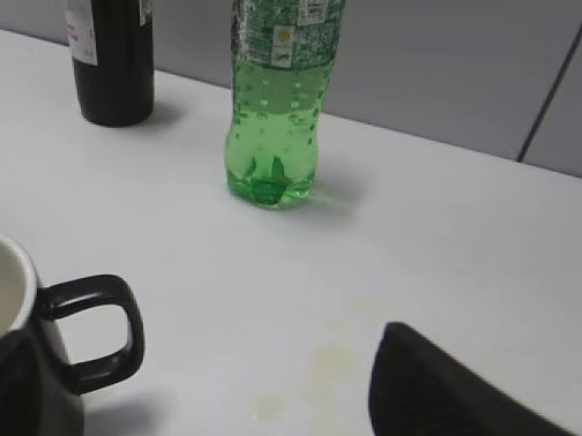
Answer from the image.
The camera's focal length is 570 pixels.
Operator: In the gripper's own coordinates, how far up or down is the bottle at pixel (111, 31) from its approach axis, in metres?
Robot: 0.053 up
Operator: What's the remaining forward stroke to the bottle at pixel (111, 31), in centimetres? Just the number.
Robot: 30.4
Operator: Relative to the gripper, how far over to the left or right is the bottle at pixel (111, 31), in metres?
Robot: 0.058 to the left
